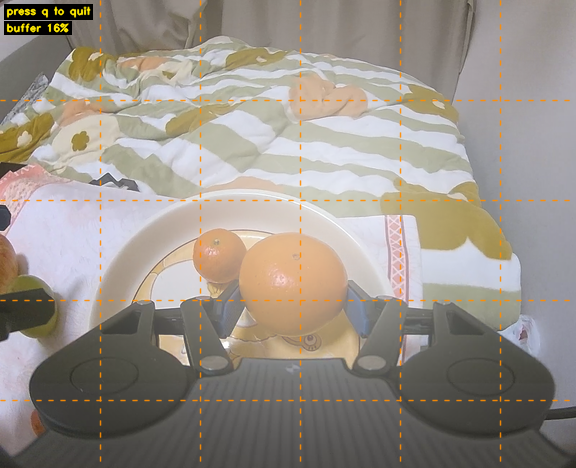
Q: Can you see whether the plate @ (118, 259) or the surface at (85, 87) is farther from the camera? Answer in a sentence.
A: Comparing the plate @ (118, 259) with the surface at (85, 87), the object at greater depth is the surface at (85, 87).
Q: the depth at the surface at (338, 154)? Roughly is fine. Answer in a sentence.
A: Along the camera's viewing axis, the surface at (338, 154) is 566 mm out.
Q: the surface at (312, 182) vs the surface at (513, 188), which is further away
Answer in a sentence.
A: Of the surface at (312, 182) and the surface at (513, 188), the one farther from the camera is the surface at (513, 188).
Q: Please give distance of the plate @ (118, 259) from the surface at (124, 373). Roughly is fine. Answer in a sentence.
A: The vector from the plate @ (118, 259) to the surface at (124, 373) has a length of 146 mm.
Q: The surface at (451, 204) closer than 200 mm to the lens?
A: No
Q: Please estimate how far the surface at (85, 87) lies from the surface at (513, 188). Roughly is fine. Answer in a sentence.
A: The segment joining the surface at (85, 87) and the surface at (513, 188) has a length of 1465 mm.
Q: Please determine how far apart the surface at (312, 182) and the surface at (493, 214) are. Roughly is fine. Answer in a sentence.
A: The 3D distance between the surface at (312, 182) and the surface at (493, 214) comes to 582 mm.
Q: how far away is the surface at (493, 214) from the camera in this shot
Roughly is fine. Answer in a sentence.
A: By my estimate, the surface at (493, 214) is 626 mm from the camera.
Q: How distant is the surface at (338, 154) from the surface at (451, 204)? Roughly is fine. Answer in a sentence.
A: As the crow flies, the surface at (451, 204) to the surface at (338, 154) is 280 mm.
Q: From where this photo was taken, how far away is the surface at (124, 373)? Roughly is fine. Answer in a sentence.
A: Measured from the camera, the surface at (124, 373) is 46 mm away.
